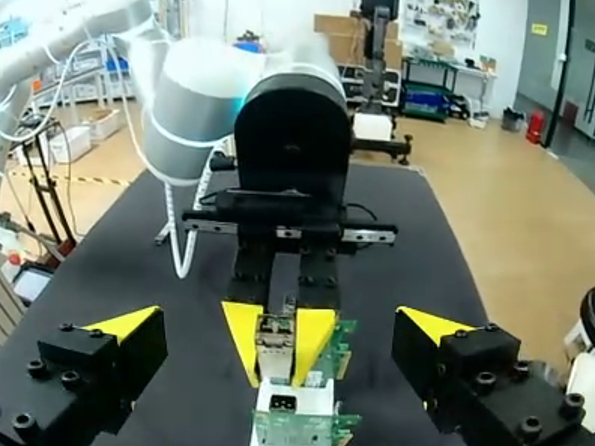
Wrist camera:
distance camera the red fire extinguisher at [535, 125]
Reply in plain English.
That's 319.2 centimetres.

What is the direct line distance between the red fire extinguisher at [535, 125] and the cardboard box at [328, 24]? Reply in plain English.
It comes to 297.8 centimetres.

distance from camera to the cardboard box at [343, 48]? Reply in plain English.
Close to 323.7 centimetres.

